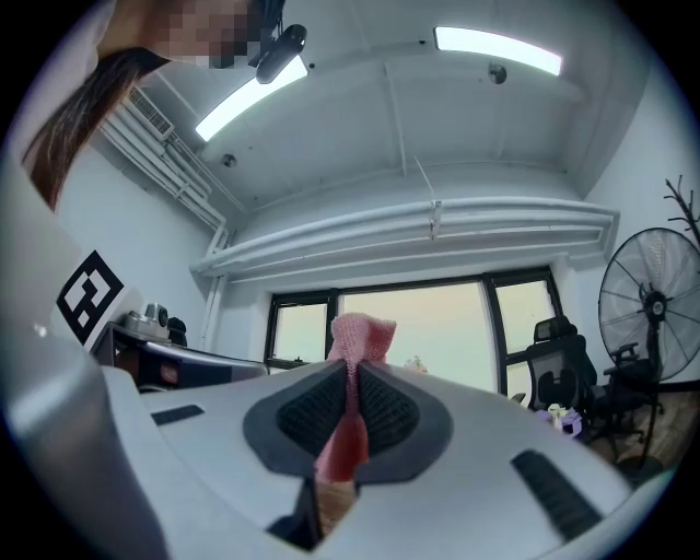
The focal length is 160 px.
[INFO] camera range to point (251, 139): 1.6 m
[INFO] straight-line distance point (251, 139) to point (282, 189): 0.9 m
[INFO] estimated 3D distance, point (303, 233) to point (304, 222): 0.8 m
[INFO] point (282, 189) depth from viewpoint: 2.4 m
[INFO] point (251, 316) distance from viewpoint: 1.9 m
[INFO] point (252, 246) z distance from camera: 1.5 m
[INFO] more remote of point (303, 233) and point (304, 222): point (304, 222)
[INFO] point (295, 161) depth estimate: 1.9 m
